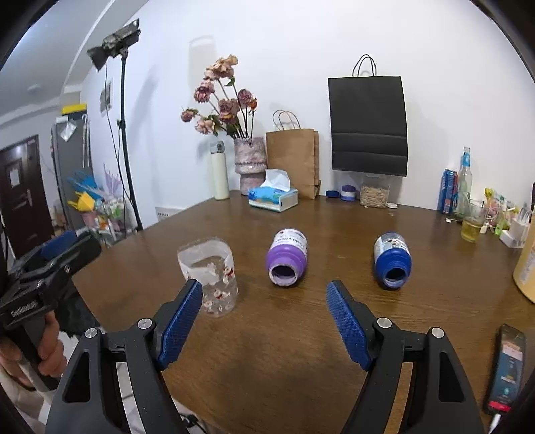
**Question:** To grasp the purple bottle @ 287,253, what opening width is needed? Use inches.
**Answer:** For the purple bottle @ 287,253, the width is 2.3 in.

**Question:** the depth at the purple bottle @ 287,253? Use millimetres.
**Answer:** Looking through the camera, the purple bottle @ 287,253 is about 296 mm away.

